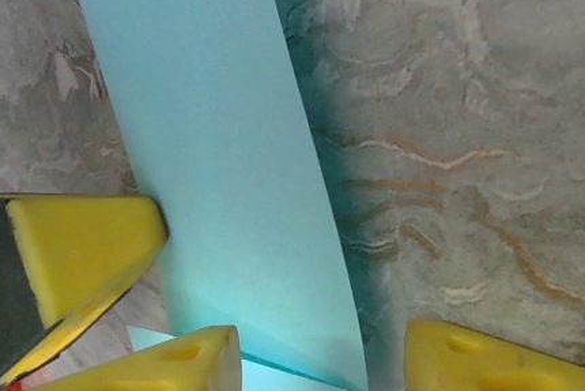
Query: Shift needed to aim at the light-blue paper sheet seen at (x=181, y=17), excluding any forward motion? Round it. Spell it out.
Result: three centimetres to the left / five centimetres up
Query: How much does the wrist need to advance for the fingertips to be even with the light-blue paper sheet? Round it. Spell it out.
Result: five centimetres
